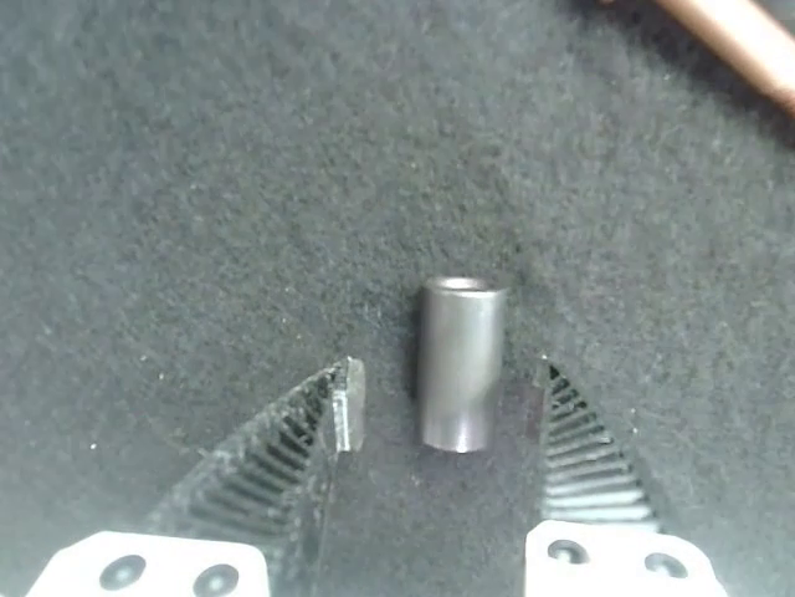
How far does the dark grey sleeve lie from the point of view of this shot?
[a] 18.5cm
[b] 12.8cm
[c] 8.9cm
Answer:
[b]
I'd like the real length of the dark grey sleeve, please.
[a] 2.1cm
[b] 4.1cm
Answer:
[b]
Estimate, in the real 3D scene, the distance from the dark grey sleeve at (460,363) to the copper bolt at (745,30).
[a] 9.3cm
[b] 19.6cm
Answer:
[a]
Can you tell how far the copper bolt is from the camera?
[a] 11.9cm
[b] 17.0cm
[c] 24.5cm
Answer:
[a]
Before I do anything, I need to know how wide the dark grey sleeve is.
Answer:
1.9cm
